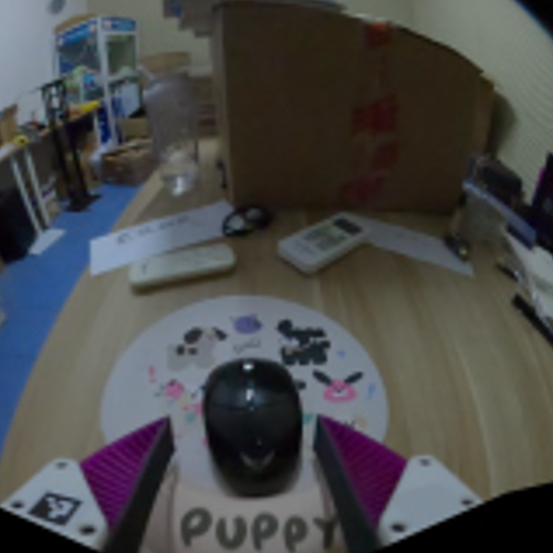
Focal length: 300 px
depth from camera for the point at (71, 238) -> 1704 millimeters
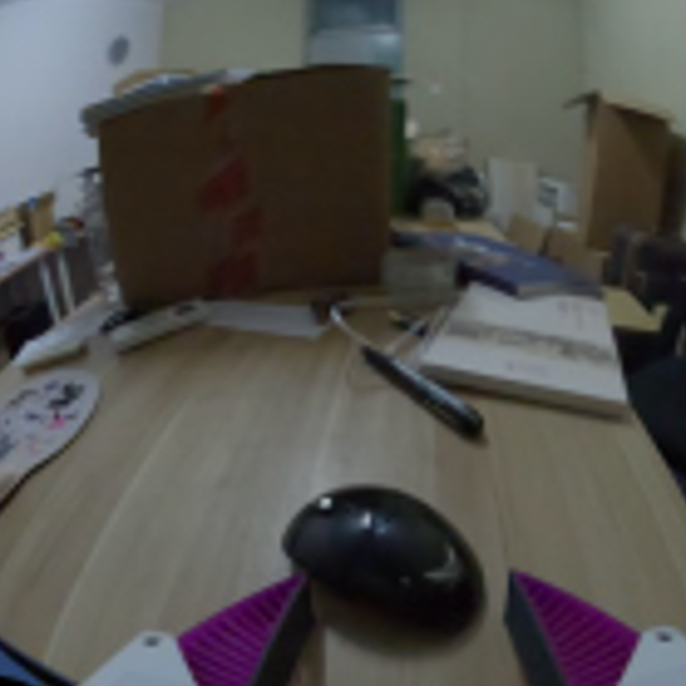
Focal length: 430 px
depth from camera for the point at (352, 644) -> 161 millimeters
